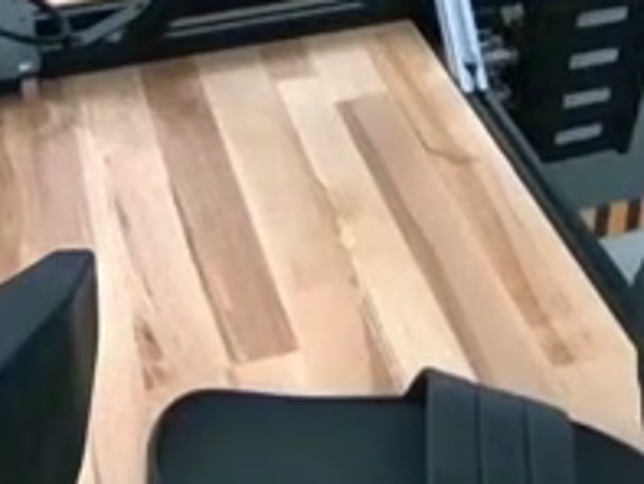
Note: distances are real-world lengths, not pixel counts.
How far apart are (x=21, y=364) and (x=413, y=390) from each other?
19.08 inches

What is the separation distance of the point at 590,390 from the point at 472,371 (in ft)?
0.21

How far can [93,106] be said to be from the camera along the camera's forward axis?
2.582 ft

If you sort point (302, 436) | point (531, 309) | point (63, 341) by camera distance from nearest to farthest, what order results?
point (63, 341) → point (302, 436) → point (531, 309)

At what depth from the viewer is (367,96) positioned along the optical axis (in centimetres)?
79.7

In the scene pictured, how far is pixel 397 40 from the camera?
0.85 meters

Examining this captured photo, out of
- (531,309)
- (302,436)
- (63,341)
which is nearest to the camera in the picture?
(63,341)

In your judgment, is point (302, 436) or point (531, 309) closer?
point (302, 436)

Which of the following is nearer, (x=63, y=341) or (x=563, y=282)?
(x=63, y=341)

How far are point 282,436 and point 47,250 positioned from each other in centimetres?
22.3

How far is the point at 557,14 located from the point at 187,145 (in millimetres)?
366

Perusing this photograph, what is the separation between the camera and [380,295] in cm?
65.4

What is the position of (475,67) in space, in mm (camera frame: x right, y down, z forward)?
(116, -134, 801)

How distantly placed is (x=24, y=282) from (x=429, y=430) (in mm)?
420

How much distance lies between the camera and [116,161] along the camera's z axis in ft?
2.43

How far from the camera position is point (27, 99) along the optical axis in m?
0.79

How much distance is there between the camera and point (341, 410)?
0.56 m

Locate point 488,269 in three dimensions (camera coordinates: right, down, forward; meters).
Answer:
(0.103, 0.016, 0.671)

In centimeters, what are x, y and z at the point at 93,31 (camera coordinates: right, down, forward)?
(-17.9, -16.5, 81.3)

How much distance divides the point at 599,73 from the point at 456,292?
1.320 feet

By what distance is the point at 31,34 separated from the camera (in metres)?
0.80

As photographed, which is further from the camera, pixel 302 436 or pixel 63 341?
pixel 302 436

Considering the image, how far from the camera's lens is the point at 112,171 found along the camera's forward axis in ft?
2.41
